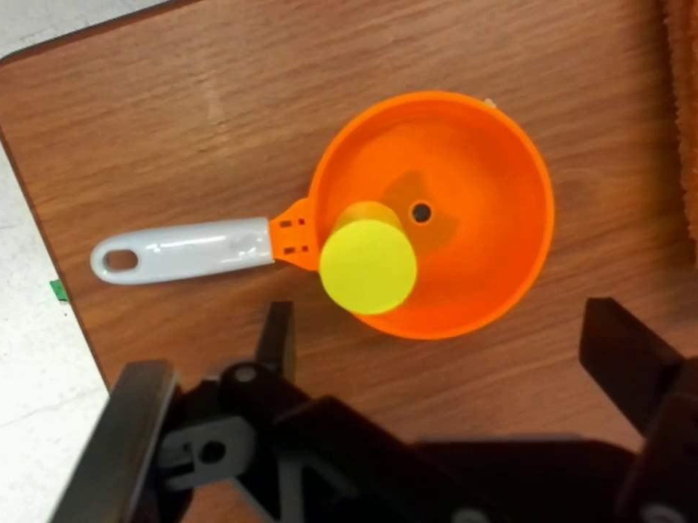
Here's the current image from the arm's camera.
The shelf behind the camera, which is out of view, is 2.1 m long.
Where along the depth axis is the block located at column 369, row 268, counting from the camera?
I'd say 15.7 centimeters.

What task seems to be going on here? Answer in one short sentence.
A gripper seems to be either placing a yellow object in an orange toy pan or getting ready to pick it up.

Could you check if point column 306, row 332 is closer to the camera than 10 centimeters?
no

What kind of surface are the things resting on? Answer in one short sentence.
They are on a brown surface with a wood grain.

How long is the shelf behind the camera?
2.1 m

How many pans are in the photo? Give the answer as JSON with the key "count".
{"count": 1}

